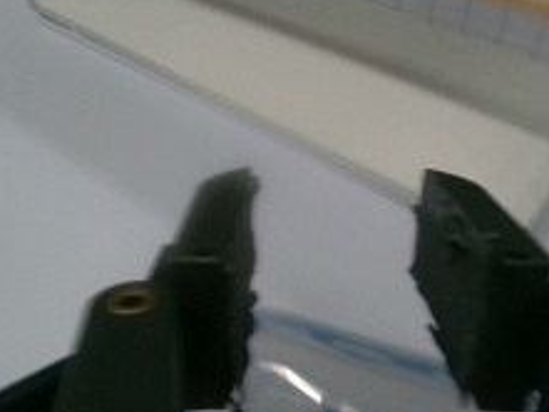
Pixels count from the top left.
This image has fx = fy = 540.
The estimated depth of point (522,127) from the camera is 302 mm.
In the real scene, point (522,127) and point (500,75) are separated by 51 mm, point to point.
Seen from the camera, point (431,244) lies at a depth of 94 mm.
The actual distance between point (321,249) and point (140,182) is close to 109 mm.
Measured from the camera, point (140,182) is 300 mm away.
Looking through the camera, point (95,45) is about 393 mm away.
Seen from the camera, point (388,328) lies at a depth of 234 mm.
